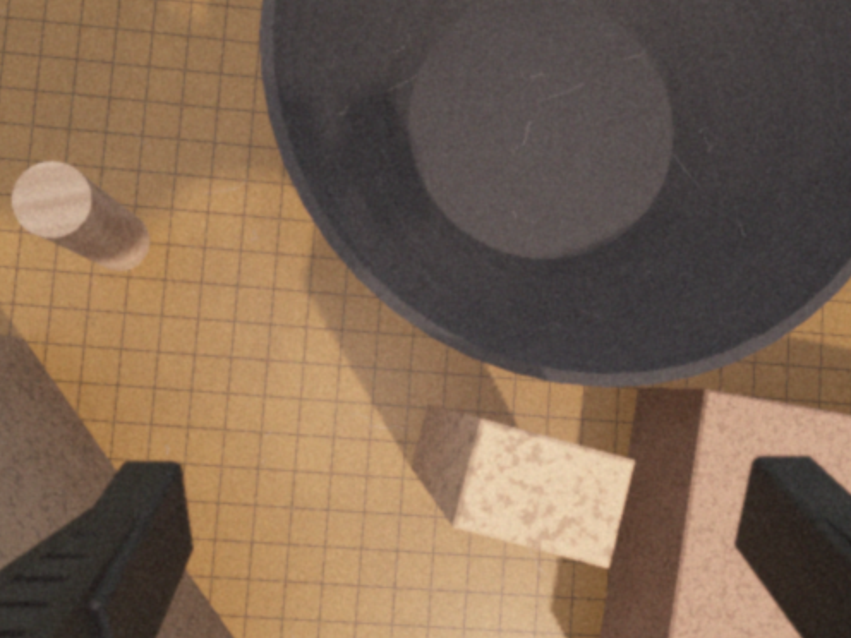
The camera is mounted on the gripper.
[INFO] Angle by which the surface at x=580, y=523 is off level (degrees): 0
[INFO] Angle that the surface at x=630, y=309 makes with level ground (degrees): 53
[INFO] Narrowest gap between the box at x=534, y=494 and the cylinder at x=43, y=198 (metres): 0.107
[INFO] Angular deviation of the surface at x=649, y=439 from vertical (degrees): 0
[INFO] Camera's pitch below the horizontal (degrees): 82
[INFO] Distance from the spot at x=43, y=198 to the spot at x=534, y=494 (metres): 0.142
